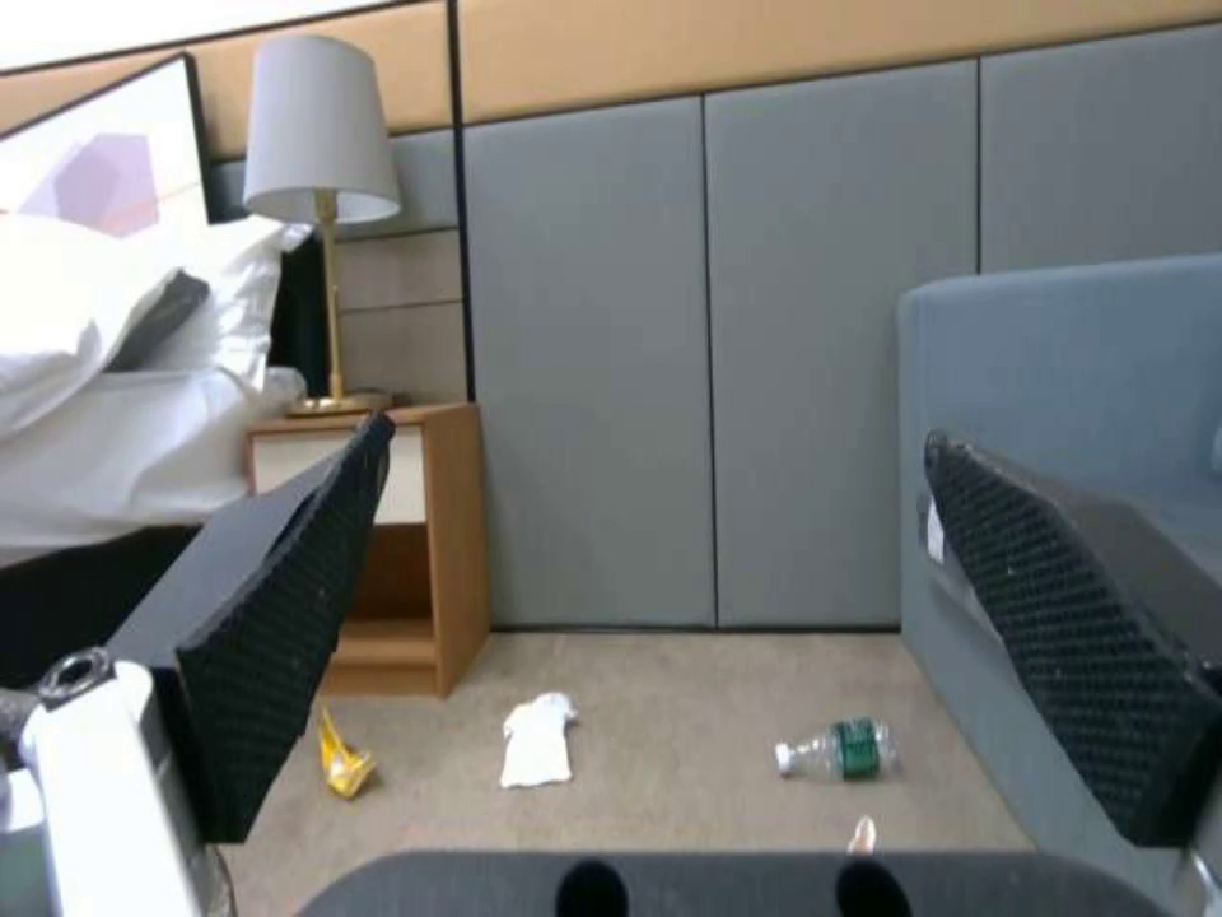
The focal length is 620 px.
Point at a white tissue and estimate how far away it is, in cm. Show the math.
Pixel: (536, 749)
Endpoints: (506, 739), (565, 742)
Apparent size = √((565 − 506)² + (742 − 739)²) = 59 px
Actual size ≈ 9.9 cm
Distance = focal length × actual size ÷ apparent size = 620 × 9.9 ÷ 59 = 104.0 cm
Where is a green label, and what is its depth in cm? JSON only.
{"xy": [859, 746], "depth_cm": 92.6}
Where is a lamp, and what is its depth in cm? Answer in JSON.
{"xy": [320, 167], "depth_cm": 122.3}
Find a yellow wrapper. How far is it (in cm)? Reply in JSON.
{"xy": [345, 766], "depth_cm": 98.6}
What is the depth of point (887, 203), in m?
1.31
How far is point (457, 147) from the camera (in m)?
1.43
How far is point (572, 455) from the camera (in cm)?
146.0
